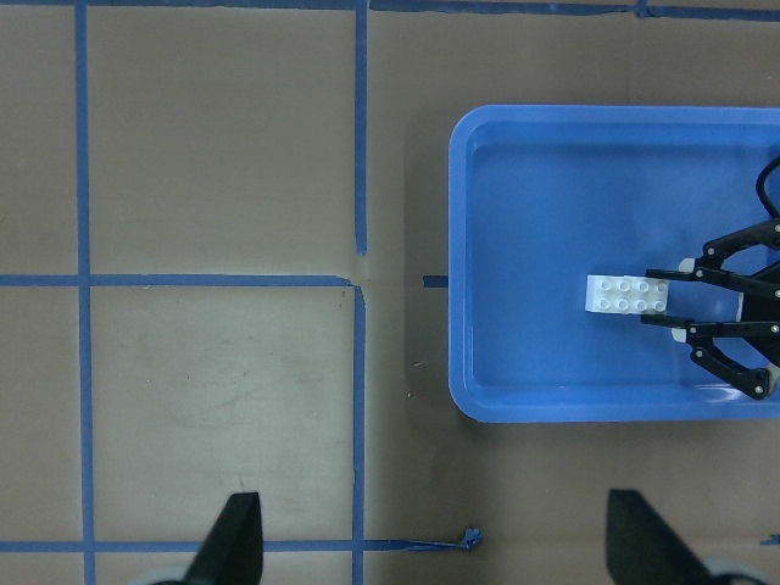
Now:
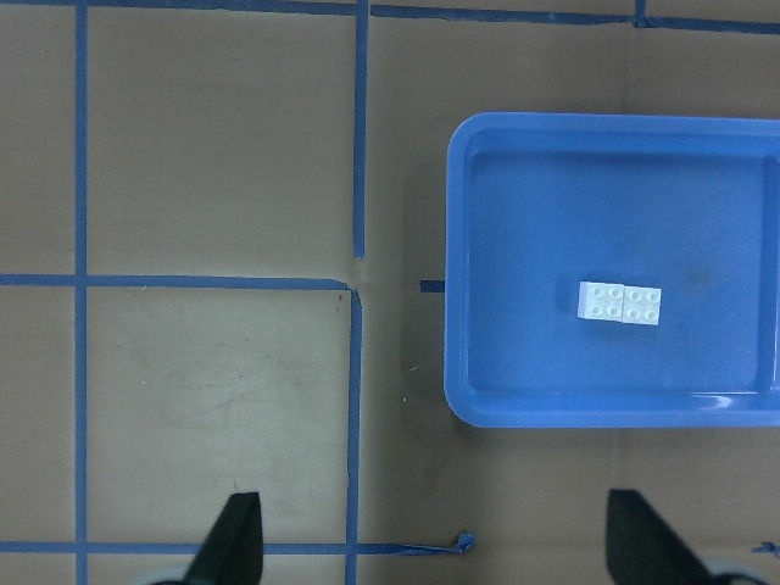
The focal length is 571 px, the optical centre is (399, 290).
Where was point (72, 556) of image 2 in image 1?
[80, 555]
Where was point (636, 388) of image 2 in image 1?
[643, 381]
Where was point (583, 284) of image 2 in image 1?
[590, 277]
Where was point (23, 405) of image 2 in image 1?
[29, 405]
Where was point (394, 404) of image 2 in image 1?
[399, 400]
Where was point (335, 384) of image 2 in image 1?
[340, 381]
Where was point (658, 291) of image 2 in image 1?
[666, 282]
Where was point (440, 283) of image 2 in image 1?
[444, 278]
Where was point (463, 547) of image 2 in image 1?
[470, 543]
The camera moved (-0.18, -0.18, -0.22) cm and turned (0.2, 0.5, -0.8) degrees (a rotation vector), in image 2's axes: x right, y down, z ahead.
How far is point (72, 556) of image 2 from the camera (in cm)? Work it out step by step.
Match in image 1: (80, 555)
Lens distortion: small
Without the rotation = (80, 555) rotated by (-0.2, -0.5, 0.8) degrees = (69, 554)
Parallax in x = 69 - 72 = -3 px, too small to triangulate
Estimated depth ~ 50.8 cm
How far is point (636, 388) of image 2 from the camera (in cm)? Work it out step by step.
Match in image 1: (643, 381)
Lens distortion: small
Without the rotation = (643, 381) rotated by (-0.2, -0.5, 0.8) degrees = (636, 386)
Parallax in y = 386 - 388 = -2 px, too small to triangulate
Estimated depth ~ 51.5 cm
